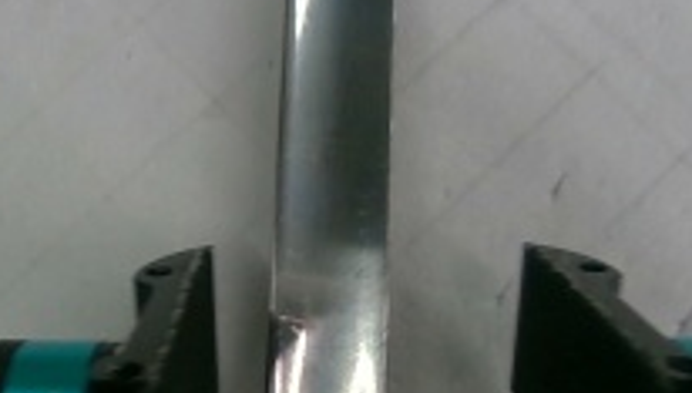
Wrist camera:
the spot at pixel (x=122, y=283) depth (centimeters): 11.3
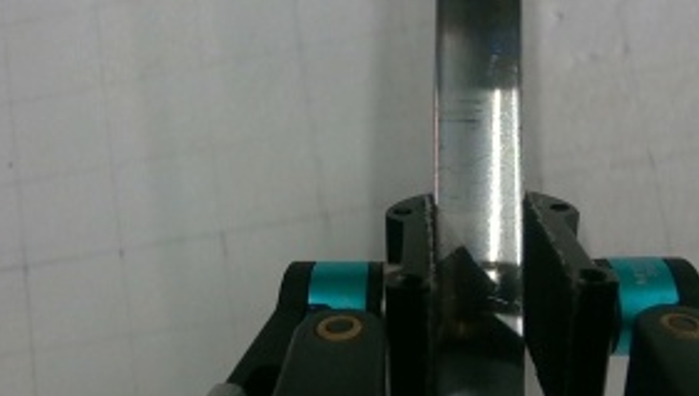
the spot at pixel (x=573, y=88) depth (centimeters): 11.3
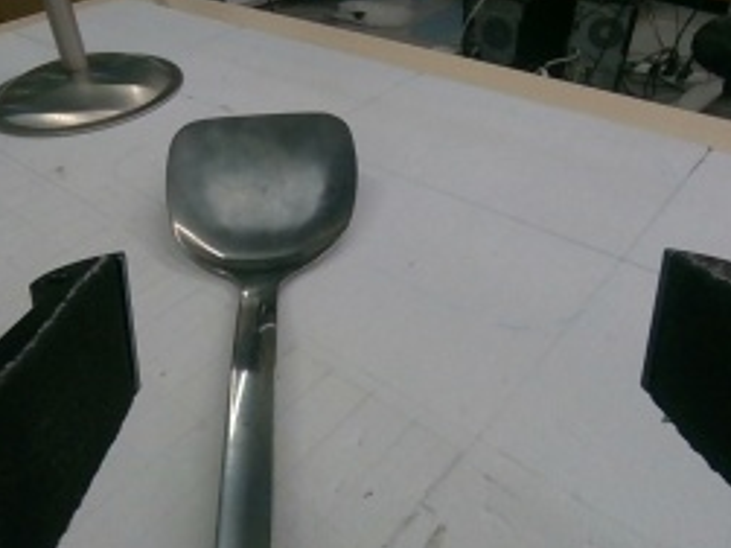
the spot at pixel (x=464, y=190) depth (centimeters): 33.9
